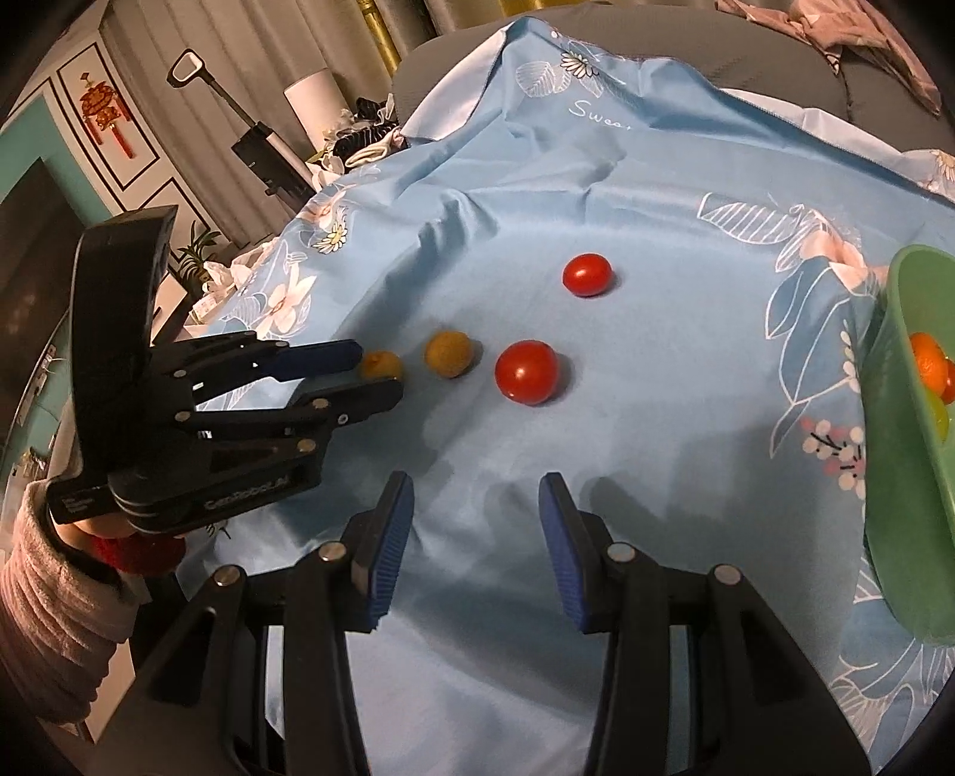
[request] If this were one lens of a stereo pair, which would show the larger disparity between left and right images: the white roll at [316, 101] or the yellow-green fruit at [449, 354]? Format: JSON
[reply] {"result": "the yellow-green fruit"}
[request] To put the blue floral cloth at [704, 421] at the image centre by turning the camera, should the camera turn right or left? Format: JSON
[reply] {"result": "right"}
[request] If the column index for the white roll at [316, 101] were accidentally copied from the tomato at [529, 368], would it be too large or too small, with columns numbered left to right? Format: JSON
[reply] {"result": "too large"}
[request] Using a heat-style depth colormap where near is light and far is dark, would the white roll at [316, 101] or the tomato at [529, 368] be the lighter patch? Answer the white roll at [316, 101] or the tomato at [529, 368]. Format: JSON
[reply] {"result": "the tomato"}
[request] The white roll at [316, 101] would linger in the frame longest under a pan in which direction, left or right? Format: JSON
[reply] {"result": "left"}
